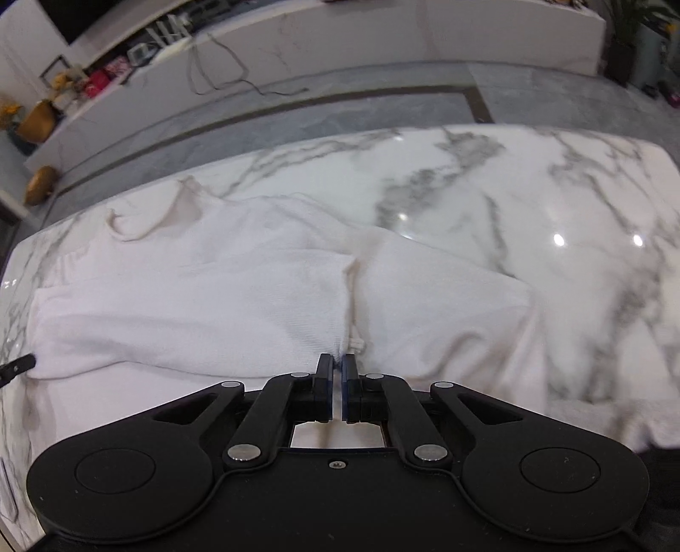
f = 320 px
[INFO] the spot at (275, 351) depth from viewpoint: 17.5 centimetres
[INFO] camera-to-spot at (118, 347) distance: 22.0 centimetres
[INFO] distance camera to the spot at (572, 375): 14.6 centimetres
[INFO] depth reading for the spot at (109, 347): 22.4 centimetres
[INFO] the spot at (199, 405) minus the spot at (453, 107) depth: -73.4 centimetres
